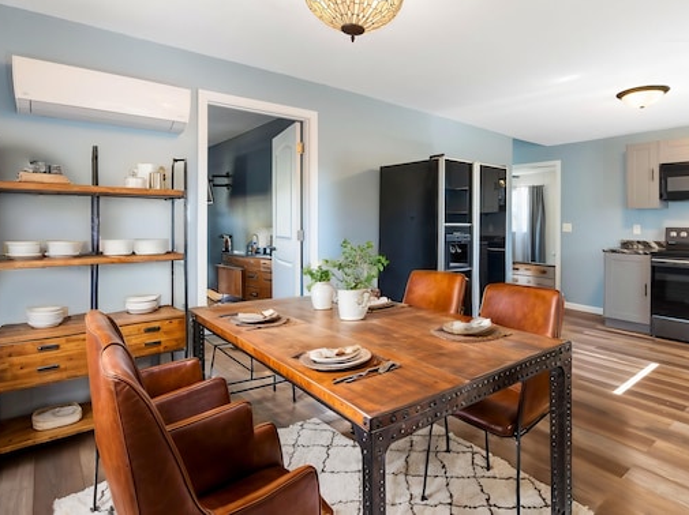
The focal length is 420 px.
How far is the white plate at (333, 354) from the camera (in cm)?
135.2
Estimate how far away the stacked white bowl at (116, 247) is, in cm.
246.3
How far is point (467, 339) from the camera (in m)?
1.675
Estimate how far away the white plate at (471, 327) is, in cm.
170.2
